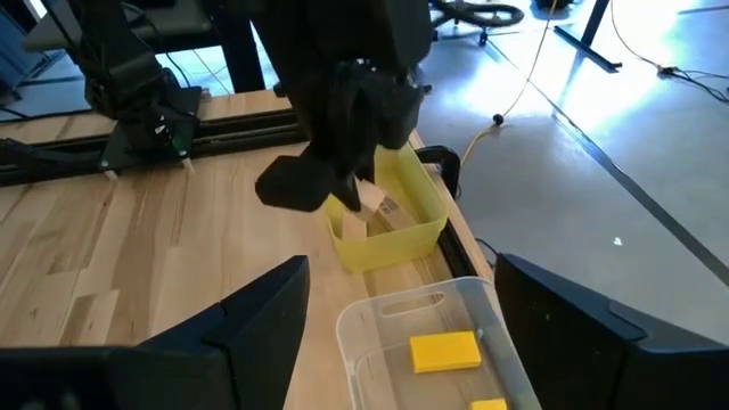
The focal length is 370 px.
teleop here, will the yellow bar block at (447, 351) fit between the pads at 5 cm open? True or false?
True.
Quick question, how long is the yellow bar block at (447, 351) in centimetres? Roughly is fine.
Roughly 6 cm.
